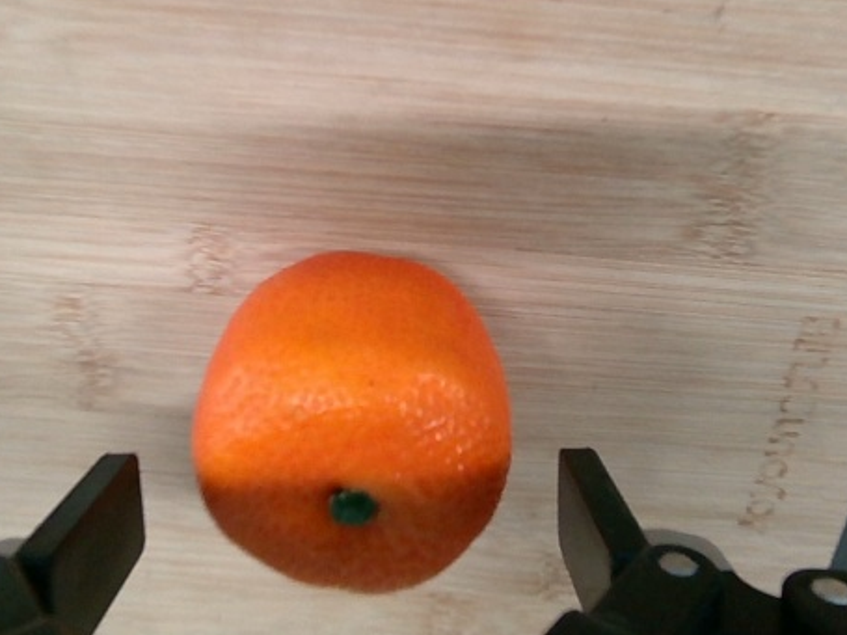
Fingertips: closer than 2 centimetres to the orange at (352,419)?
no

